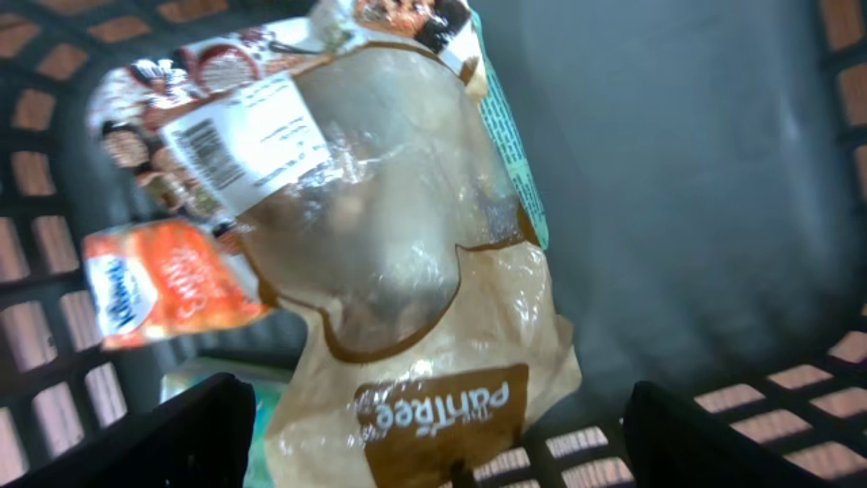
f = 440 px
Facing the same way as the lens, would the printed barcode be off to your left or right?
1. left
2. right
1
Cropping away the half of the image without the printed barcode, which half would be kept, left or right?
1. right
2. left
2
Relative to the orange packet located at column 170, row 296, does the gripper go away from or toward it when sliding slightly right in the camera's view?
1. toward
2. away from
2
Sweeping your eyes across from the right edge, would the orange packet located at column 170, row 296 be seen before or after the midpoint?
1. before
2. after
2
